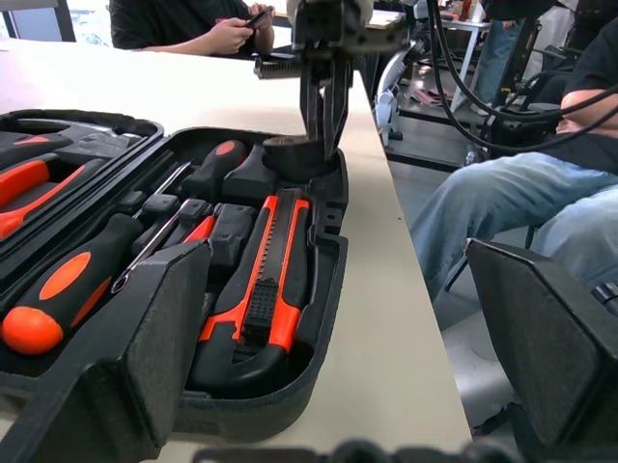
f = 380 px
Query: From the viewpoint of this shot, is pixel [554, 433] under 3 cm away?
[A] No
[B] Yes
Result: [A]
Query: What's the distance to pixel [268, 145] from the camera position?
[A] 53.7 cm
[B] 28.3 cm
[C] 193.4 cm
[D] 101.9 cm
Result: [B]
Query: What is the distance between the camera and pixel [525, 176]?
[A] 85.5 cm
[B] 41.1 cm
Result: [A]
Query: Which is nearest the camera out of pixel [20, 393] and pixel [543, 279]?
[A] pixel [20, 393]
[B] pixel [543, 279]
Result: [B]
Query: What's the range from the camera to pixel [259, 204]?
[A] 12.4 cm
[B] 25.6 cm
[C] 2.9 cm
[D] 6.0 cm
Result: [B]
